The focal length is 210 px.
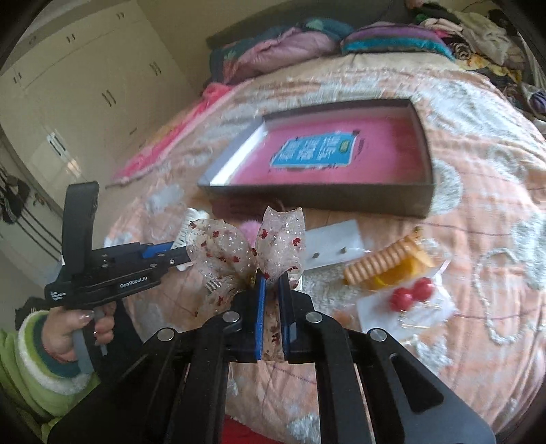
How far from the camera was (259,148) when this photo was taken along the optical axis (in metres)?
0.38

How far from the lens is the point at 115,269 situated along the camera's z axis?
143mm

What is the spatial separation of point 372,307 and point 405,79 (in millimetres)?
609

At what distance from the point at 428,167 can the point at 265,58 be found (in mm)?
1313

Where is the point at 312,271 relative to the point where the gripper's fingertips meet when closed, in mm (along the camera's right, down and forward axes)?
(38, 8, 61)

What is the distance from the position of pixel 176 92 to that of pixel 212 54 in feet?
4.79

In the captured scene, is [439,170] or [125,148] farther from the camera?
[125,148]

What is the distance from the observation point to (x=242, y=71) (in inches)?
43.76

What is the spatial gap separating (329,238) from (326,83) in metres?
0.55

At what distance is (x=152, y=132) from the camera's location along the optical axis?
2103 mm

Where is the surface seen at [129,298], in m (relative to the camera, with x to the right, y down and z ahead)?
(-0.249, 0.131, 0.290)

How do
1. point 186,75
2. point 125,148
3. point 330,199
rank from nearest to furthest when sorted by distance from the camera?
point 330,199 → point 125,148 → point 186,75

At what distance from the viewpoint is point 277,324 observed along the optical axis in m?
0.12

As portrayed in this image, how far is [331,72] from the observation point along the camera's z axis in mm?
564

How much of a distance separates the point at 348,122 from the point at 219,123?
0.45 metres

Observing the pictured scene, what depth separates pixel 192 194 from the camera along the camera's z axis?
36.5 cm

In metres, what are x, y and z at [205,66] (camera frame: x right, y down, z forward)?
(-0.845, -2.019, 2.040)

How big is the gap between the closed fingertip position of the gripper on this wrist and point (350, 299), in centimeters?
7.6

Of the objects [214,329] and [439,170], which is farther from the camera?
[439,170]

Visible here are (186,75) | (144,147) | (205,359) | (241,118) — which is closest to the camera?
(205,359)

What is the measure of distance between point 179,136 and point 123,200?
34.7cm

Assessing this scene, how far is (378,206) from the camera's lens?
0.594 ft

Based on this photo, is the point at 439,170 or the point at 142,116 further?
the point at 142,116

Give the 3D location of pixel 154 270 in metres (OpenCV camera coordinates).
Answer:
(-0.101, 0.041, 0.158)

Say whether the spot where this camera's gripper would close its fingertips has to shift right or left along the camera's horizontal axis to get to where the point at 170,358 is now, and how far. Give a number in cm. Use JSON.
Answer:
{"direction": "left", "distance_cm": 3.4}

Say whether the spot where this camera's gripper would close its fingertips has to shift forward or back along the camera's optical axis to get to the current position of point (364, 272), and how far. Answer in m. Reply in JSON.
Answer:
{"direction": "forward", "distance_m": 0.023}

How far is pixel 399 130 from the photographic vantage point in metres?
0.25
